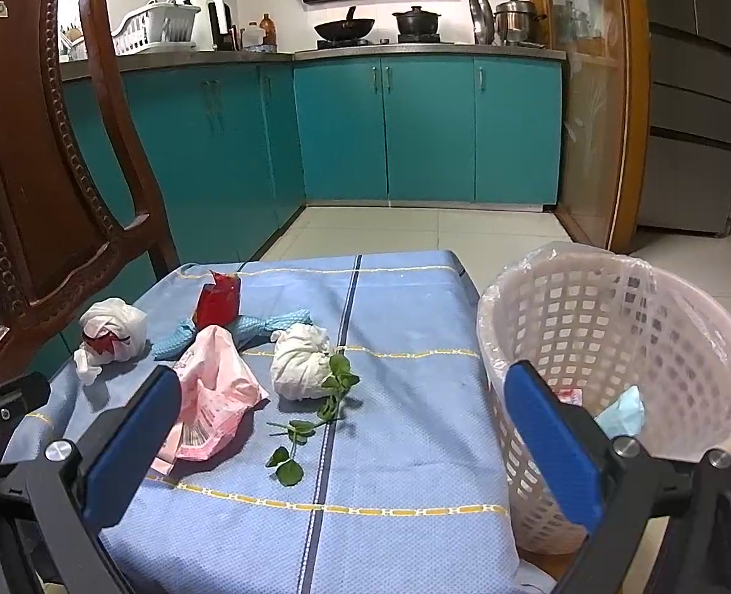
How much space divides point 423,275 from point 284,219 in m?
1.354

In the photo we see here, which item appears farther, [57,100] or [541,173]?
[541,173]

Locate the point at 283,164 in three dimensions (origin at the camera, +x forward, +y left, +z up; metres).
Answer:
(1.644, 0.366, 0.592)

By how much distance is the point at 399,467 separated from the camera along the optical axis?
9.58 inches

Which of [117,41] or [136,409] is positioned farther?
[117,41]

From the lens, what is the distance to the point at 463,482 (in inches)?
8.93

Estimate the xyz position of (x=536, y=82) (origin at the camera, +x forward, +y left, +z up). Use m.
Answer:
(1.481, -0.818, 0.973)

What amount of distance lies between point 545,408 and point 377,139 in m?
1.848

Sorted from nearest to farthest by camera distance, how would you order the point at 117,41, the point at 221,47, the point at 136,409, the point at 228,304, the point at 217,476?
1. the point at 136,409
2. the point at 217,476
3. the point at 228,304
4. the point at 117,41
5. the point at 221,47

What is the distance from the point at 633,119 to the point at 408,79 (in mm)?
1027

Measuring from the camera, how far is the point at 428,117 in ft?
5.480

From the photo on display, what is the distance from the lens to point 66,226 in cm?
31.6

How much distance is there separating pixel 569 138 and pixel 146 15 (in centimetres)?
175.1

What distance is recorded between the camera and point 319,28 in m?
1.654

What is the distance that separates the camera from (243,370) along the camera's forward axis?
0.293 metres

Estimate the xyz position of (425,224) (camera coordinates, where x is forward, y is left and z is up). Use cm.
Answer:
(174.2, -27.4, 32.9)

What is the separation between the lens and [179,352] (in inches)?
13.68

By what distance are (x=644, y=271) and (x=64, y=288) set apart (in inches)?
23.79

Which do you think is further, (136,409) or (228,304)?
(228,304)

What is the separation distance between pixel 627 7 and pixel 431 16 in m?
1.066

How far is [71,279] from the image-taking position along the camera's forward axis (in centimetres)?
31.8

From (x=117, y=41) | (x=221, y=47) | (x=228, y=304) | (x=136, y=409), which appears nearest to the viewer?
(x=136, y=409)

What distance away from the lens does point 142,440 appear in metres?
0.079
